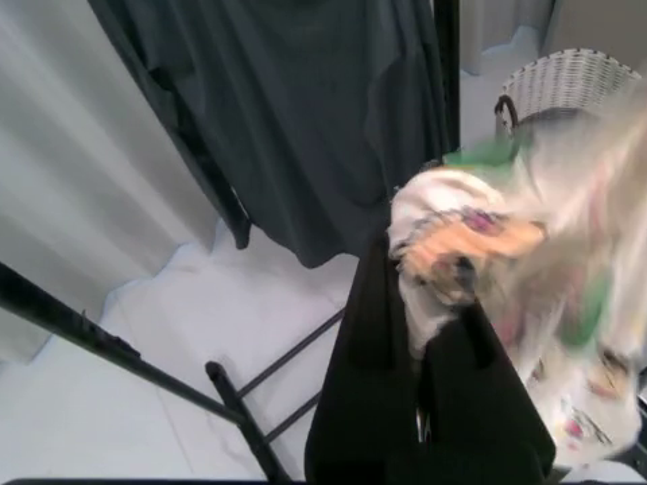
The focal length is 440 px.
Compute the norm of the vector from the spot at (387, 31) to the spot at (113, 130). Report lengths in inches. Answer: It comes to 35 in.
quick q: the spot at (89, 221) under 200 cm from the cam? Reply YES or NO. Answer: YES
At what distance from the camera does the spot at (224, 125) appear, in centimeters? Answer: 66 cm, roughly.
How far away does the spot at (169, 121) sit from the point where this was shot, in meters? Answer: Looks like 0.68 m.
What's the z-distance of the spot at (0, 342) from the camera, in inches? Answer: Roughly 51 in.
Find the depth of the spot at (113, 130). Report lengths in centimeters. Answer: Around 112 cm.
